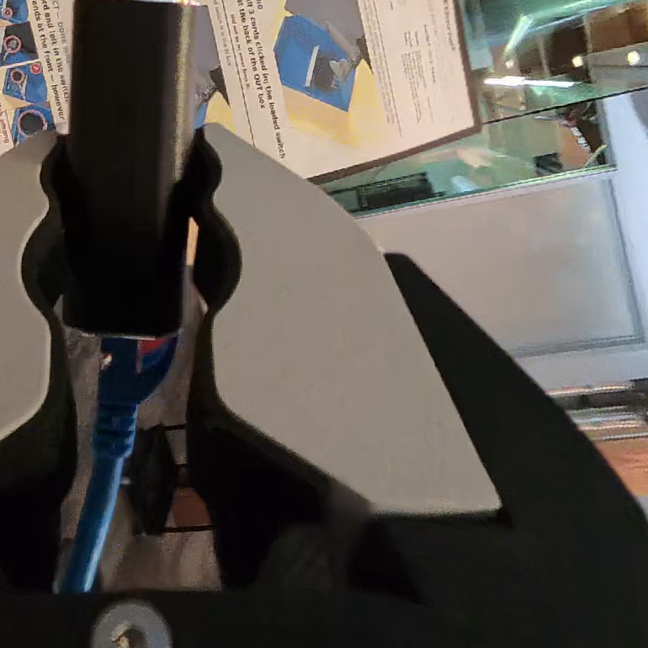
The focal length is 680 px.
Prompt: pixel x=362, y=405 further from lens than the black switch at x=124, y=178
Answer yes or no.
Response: No

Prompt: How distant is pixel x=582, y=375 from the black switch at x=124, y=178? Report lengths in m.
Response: Around 4.570 metres

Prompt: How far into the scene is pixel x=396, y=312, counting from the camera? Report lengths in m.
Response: Around 0.092 metres

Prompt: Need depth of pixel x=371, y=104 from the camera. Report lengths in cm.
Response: Around 51.8 centimetres

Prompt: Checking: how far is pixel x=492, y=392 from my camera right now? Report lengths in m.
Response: Around 0.086 metres

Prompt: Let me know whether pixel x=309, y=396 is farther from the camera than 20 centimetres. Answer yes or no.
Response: No

